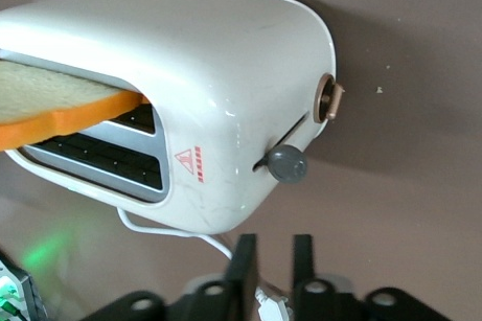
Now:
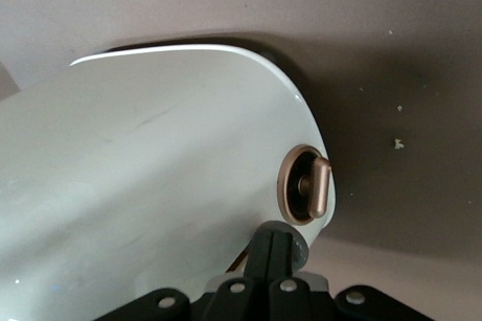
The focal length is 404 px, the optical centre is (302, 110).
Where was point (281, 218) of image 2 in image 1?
[313, 112]
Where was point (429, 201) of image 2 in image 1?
[385, 131]
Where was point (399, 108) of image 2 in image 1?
[388, 67]
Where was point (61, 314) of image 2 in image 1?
[238, 110]
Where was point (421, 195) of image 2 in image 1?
[382, 126]
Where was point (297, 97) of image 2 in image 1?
[330, 44]
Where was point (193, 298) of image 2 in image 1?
[278, 135]
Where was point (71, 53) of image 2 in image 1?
out of view
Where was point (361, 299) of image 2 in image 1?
on the gripper
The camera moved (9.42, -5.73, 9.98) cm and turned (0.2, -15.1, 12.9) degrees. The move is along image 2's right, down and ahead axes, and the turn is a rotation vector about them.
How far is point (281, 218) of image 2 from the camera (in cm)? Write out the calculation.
In image 1: (313, 112)
Lens distortion: small
Without the rotation = (313, 112) rotated by (-0.2, 15.1, -12.9) degrees = (422, 99)
Shift in x = 422 - 281 = 141 px
Pixels from centre = 422 - 302 = 120 px
Depth = (focal length * move right - pixels from centre * move ahead) / shift = (404 * 9.42 - 120 * 9.98) / 141 = (3805.68 - 1197.6) / 141 = 2608.08 / 141 = 18.5 cm
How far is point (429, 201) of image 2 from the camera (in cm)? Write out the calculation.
In image 1: (385, 131)
Lens distortion: small
Without the rotation = (385, 131) rotated by (-0.2, 15.1, -12.9) degrees = (508, 101)
Shift in y = 101 - 201 = -100 px
Pixels from centre = 101 - 110 = -9 px
Depth = (focal length * move down - pixels from centre * move ahead) / shift = (404 * (-5.73) - (-9) * 9.98) / (-100) = (-2314.92 - (-89.82)) / (-100) = -2225.1 / (-100) = 22.3 cm
